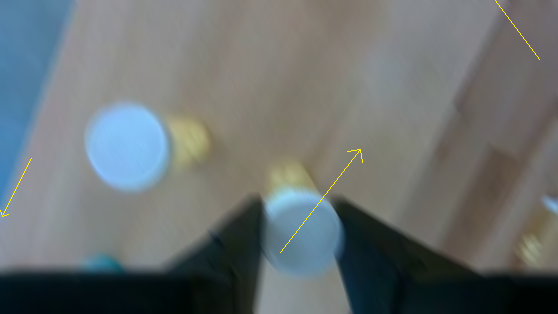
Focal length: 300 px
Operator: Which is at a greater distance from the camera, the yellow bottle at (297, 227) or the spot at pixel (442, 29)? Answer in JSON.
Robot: {"result": "spot at pixel (442, 29)"}
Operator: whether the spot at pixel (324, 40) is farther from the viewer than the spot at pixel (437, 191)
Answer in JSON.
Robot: {"result": false}
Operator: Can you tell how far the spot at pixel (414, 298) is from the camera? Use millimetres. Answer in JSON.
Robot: {"result_mm": 56}
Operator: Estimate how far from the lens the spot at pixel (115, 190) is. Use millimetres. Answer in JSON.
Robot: {"result_mm": 151}
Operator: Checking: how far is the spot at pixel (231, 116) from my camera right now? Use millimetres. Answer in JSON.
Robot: {"result_mm": 144}
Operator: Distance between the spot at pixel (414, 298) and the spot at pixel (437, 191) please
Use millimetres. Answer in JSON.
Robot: {"result_mm": 269}
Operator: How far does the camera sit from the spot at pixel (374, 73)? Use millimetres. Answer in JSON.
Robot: {"result_mm": 140}
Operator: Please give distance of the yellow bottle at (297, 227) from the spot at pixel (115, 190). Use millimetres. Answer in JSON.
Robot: {"result_mm": 111}
